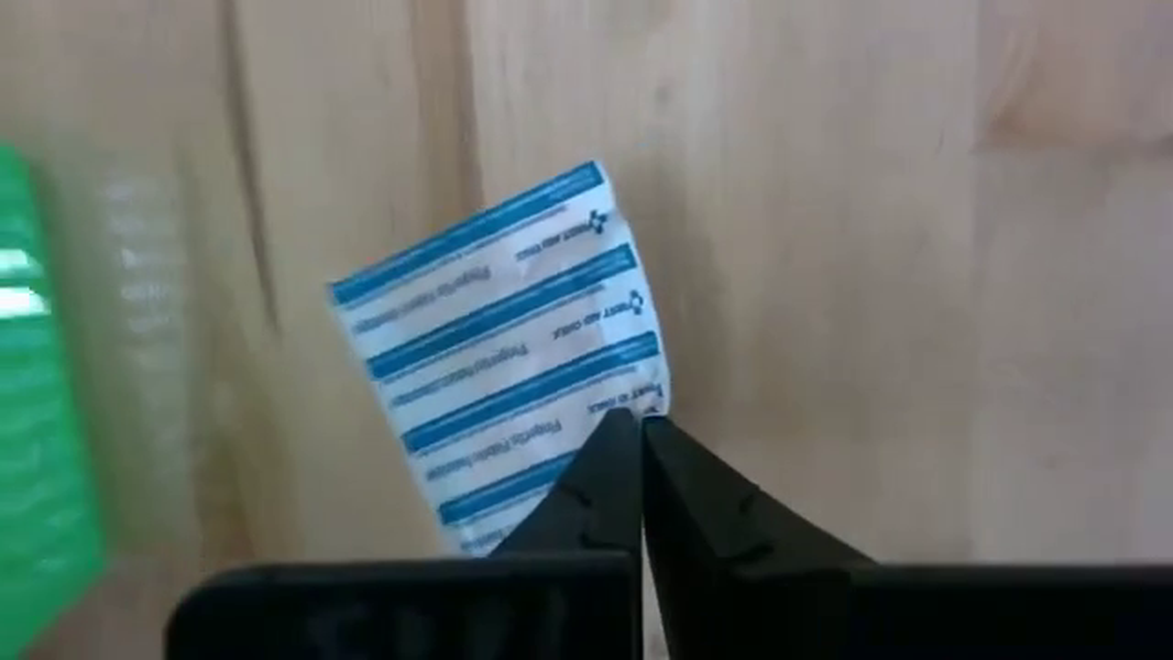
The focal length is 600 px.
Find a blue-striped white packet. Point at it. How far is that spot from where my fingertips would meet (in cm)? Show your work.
Where the fingertips would meet: at (647, 439), depth ≈ 11.0 cm
Blue-striped white packet: at (504, 384), depth ≈ 11.4 cm
Forward = object depth - fingertip depth = 11.4 - 11.0 = 0.4 cm
Right of the fingertips ≈ -2.7 cm
Down from the fingertips ≈ -1.0 cm
Straight-line distance = √(forward² + right² + down²) = √(0.4² + (-2.7)² + (-1.0)²) = 2.9 cm
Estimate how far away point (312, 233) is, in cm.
11.2
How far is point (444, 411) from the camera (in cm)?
11.6
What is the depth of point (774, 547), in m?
0.061
